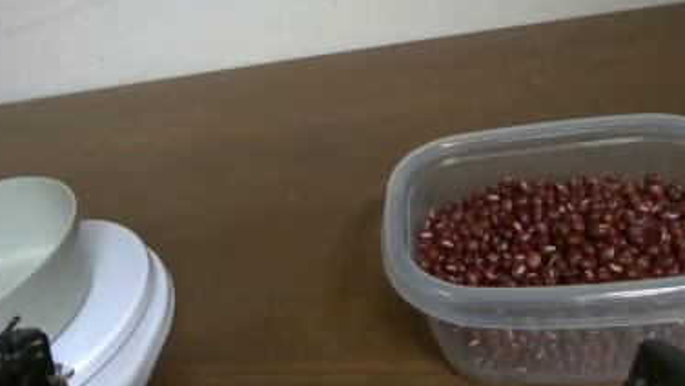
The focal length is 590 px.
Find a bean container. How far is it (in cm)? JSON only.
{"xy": [543, 334], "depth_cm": 22.6}
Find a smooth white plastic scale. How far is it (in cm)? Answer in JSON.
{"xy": [106, 346], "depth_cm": 27.8}
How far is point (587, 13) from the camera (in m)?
0.58
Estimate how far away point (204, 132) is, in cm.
52.3
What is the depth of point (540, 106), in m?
0.45
